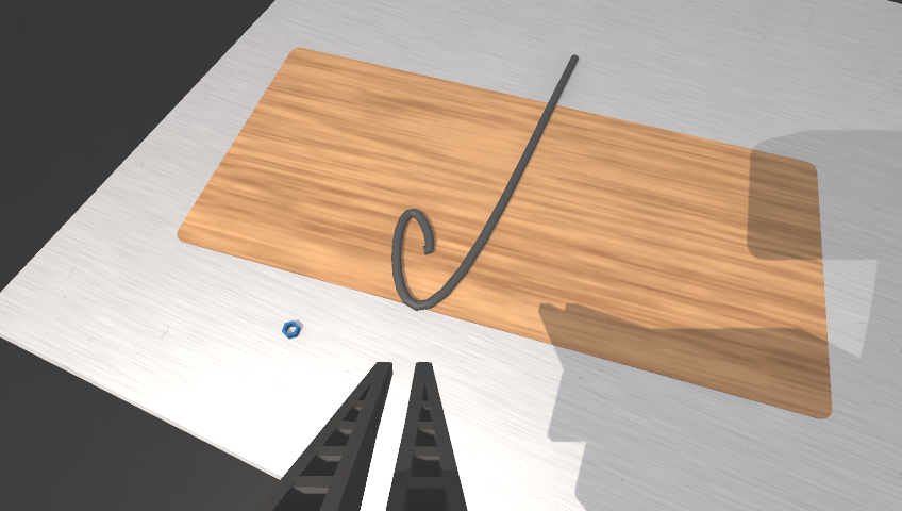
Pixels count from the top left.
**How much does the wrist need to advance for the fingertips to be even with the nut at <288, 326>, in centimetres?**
about 16.1 centimetres

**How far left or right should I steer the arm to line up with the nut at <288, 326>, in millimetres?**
left 94 millimetres

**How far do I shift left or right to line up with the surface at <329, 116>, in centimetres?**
left 9.1 centimetres

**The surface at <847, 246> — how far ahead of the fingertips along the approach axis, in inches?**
about 8.8 inches

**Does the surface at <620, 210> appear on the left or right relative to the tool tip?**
right

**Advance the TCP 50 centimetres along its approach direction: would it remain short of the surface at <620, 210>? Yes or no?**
no

